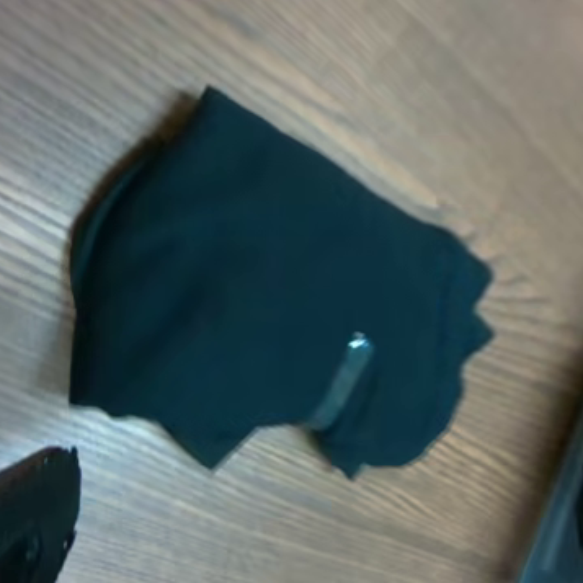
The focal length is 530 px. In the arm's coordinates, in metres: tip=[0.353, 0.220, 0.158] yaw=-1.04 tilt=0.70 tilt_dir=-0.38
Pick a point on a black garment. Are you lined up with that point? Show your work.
Black garment: pixel (245, 258)
Where the gripper would land if lowered straight down: (135, 358)
Offset right in the image ≈ 0.046 m
Offset up in the image ≈ 0.040 m
Image right, in the arm's axes = (cos(yaw), sin(yaw)) = (cos(-1.04), sin(-1.04)) = (0.506, -0.862)
Image up, in the arm's axes = (-sin(yaw), cos(yaw)) = (0.862, 0.506)
Move = offset right × image right + offset up × image up = 0.046 × (0.506, -0.862) + 0.040 × (0.862, 0.506) = (0.058, -0.019) m
New position = tip + move = (0.353, 0.220) + (0.058, -0.019) = (0.411, 0.201) m
Distance to move = √(0.058² + (-0.019)²) = 0.061 m
Lined up (within 0.02 m)? 0.061 ≥ 0.02, so no
